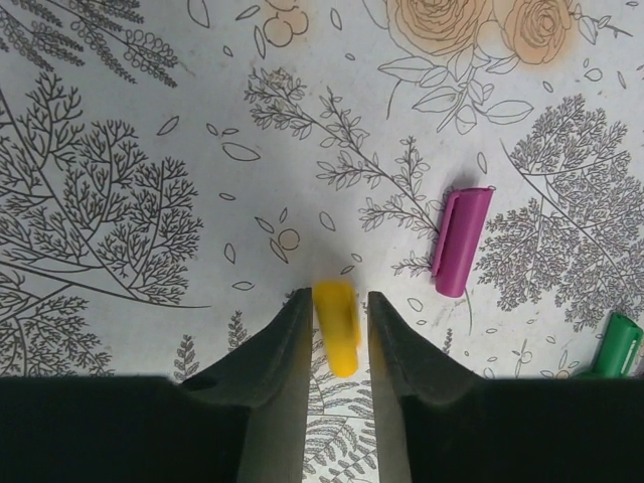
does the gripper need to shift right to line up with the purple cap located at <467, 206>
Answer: Yes.
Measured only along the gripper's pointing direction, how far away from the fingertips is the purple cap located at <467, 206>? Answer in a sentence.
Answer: In the gripper's forward direction, the gap from the tips to the purple cap located at <467, 206> measures 1.1 in.
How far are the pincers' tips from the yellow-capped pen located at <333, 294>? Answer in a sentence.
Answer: Right now, the yellow-capped pen located at <333, 294> is 0.2 in from the gripper tips.
